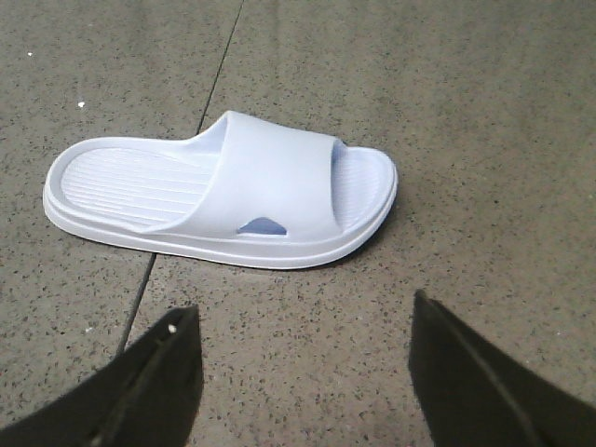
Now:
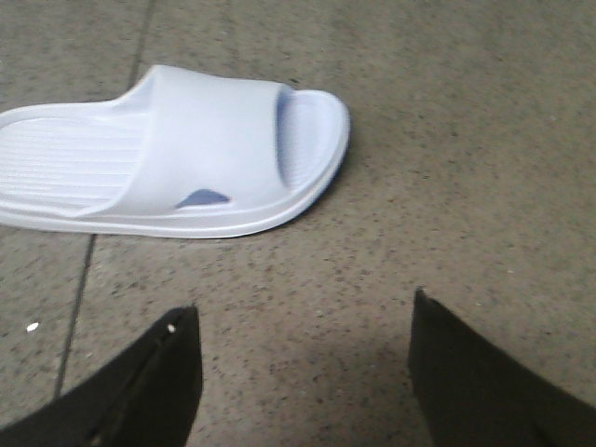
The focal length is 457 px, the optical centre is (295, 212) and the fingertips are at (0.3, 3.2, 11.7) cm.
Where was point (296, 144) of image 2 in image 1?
[348, 192]
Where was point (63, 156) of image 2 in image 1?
[135, 182]
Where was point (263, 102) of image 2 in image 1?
[321, 150]
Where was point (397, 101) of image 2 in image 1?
[439, 168]
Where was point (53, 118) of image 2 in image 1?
[129, 150]
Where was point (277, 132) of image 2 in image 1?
[332, 178]
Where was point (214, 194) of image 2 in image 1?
[272, 224]
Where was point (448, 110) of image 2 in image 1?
[489, 180]
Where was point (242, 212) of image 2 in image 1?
[296, 245]
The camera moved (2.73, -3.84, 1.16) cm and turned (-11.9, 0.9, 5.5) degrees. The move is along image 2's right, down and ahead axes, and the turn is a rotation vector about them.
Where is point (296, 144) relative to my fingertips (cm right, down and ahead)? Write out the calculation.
In image 1: (348, 192)
Lens distortion: small
Corrected for the turn = (348, 192) rotated by (11.9, -0.9, -5.5) degrees = (335, 90)
Disparity in y = 90 - 144 = -54 px
Pixels from centre = 90 - 212 = -122 px
Depth = (focal length * move down - pixels from centre * move ahead) / disparity = (457 * (-3.84) - (-122) * 1.16) / (-54) = (-1754.88 - (-141.52)) / (-54) = -1613.36 / (-54) = 29.9 cm
Right of the camera = (x - centre x) * depth / focal length = (296 - 295) * 29.9 / 457 = 0.1 cm
Down from the camera = (y - centre y) * depth / focal length = (144 - 212) * 29.9 / 457 = -4.4 cm
From the fingertips = (right, down, depth) - fingertips = (0.1, -4.4, 29.9) - (0.3, 3.2, 11.7) = (-0.2, -7.6, 18.2) cm
Between the fingers? no
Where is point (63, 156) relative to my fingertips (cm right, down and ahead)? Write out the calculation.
In image 1: (135, 182)
Lens distortion: small
Corrected for the turn = (135, 182) rotated by (11.9, -0.9, -5.5) degrees = (115, 100)
Disparity in y = 100 - 156 = -56 px
Pixels from centre = 100 - 212 = -112 px
Depth = (focal length * move down - pixels from centre * move ahead) / disparity = (457 * (-3.84) - (-112) * 1.16) / (-56) = (-1754.88 - (-129.92)) / (-56) = -1624.96 / (-56) = 29.0 cm
Right of the camera: about -14.6 cm
Down from the camera: about -3.5 cm
From the fingertips = (right, down, depth) - fingertips = (-14.6, -3.5, 29.0) - (0.3, 3.2, 11.7) = (-14.9, -6.7, 17.3) cm
Between the fingers? no
